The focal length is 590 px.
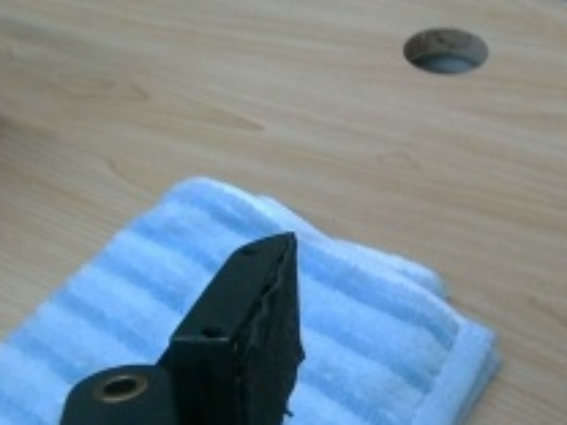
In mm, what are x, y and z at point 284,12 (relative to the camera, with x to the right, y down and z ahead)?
(3, -127, 387)

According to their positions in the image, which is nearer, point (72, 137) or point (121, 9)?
point (72, 137)

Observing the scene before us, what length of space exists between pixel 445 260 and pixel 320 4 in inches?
8.79

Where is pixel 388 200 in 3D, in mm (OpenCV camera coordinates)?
(47, -5, 261)

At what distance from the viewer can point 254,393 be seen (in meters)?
0.074

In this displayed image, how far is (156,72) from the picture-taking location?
1.168 ft

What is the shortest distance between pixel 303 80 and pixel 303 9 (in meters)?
0.078

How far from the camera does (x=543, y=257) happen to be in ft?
0.743

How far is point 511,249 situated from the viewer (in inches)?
9.13

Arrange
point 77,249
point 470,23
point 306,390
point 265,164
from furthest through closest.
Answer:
point 470,23 → point 265,164 → point 77,249 → point 306,390

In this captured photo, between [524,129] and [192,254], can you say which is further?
[524,129]

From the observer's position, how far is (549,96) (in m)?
0.296

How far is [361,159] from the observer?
0.926 feet

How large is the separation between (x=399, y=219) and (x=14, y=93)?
0.230 metres

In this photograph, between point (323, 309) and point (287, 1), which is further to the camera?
point (287, 1)

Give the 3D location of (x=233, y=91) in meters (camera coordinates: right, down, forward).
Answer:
(-0.025, -0.065, 0.334)

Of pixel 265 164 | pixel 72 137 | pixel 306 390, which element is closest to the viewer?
pixel 306 390

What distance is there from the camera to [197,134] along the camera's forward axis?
0.312 metres

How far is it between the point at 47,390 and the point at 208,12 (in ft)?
0.890

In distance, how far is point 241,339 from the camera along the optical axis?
0.240ft

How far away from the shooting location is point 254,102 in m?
0.325

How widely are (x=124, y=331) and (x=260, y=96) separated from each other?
6.34 inches

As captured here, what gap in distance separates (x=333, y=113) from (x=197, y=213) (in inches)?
4.33
